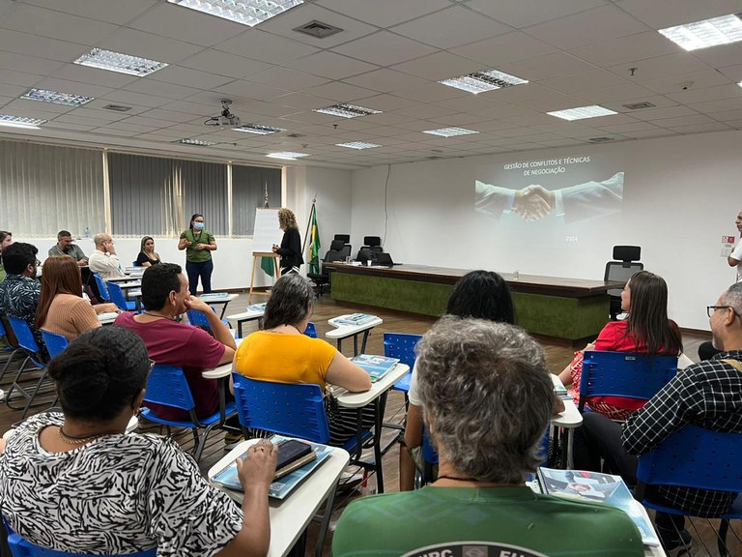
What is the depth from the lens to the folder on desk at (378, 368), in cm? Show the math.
Edges: (351, 360), (399, 360)
True span parallel to the image plane ~ 24.3 cm
Span in pixels = 399 - 351 = 48 px
Focal length ~ 490 px
Distance from the camera = focal length * true span / span in pixels = 490 * 24.3 / 48 = 248.1 cm
